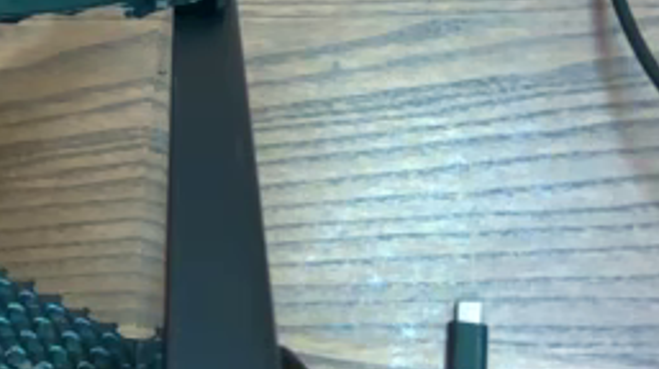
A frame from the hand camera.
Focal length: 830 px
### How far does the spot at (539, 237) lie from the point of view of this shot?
It's roughly 0.312 m from the lens.

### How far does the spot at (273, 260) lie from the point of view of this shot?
It's roughly 0.309 m from the lens.

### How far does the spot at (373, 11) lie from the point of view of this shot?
It's roughly 0.330 m from the lens.

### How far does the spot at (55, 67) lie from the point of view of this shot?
It's roughly 0.324 m from the lens.

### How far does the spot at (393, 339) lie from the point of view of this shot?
It's roughly 0.304 m from the lens.

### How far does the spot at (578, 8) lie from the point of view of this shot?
It's roughly 0.330 m from the lens.

